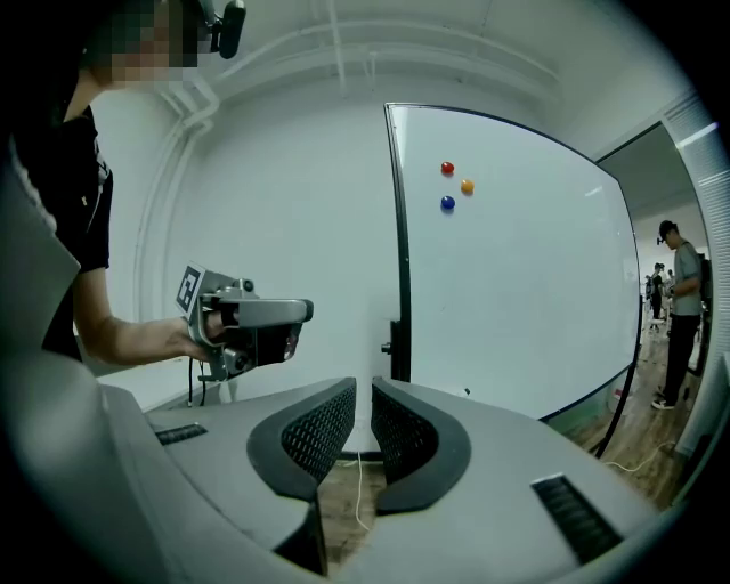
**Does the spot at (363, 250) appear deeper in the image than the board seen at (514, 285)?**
Yep

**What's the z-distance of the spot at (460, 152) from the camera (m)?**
About 0.321 m

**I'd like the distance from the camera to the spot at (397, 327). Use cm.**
About 32.4 cm

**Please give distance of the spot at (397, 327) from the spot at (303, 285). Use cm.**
About 77.1 cm

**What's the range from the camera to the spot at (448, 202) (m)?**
About 0.318 m

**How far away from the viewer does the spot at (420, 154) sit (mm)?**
About 324 mm

